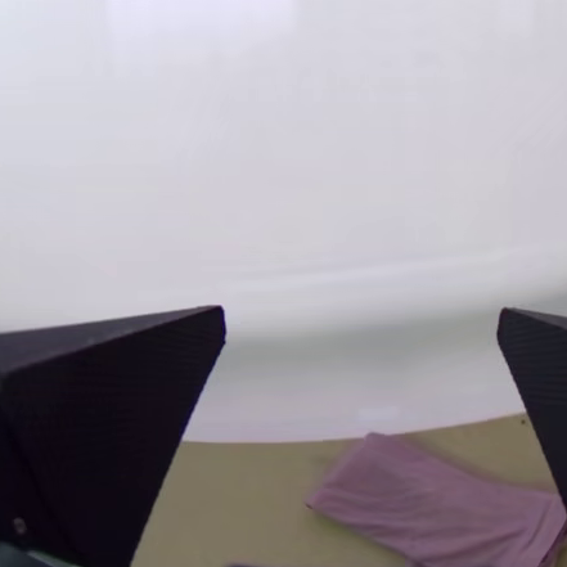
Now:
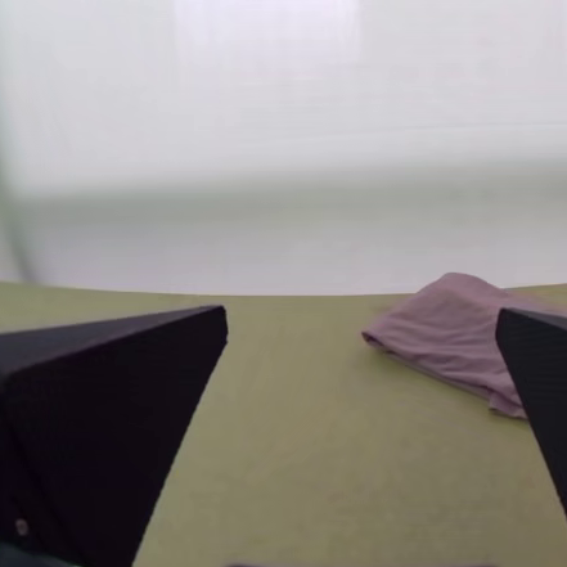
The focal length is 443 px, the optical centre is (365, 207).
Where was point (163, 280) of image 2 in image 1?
hidden
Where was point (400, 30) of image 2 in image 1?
[316, 206]
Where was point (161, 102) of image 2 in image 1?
[88, 270]
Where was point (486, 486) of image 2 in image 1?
out of view
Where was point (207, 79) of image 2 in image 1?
[128, 253]
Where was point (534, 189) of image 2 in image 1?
[456, 331]
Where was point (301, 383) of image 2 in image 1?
[265, 545]
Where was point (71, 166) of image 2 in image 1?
[16, 314]
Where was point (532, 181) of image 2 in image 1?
[455, 326]
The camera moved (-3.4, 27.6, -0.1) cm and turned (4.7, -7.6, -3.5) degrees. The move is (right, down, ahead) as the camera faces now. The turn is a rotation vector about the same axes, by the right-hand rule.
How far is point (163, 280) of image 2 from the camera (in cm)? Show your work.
Match in image 1: hidden, so can't triangulate
Estimated depth ≈ 69.1 cm
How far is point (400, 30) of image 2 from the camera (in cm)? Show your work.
Match in image 1: (316, 206)
Lens distortion: too large to triangulate
Estimated depth ≈ 54.7 cm
